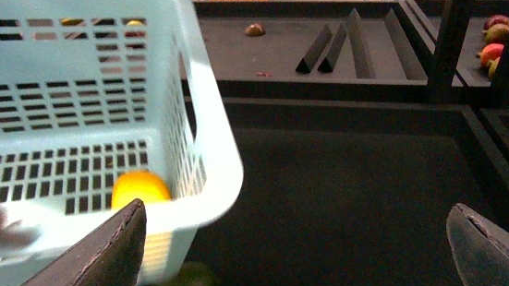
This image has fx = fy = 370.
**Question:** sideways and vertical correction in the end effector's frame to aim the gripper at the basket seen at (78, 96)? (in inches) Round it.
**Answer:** 9 in to the left / 4 in down

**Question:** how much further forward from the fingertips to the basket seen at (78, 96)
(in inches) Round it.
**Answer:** 12 in

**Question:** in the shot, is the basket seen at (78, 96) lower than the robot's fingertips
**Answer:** no

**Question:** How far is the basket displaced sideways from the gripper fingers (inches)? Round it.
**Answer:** 9 in to the left

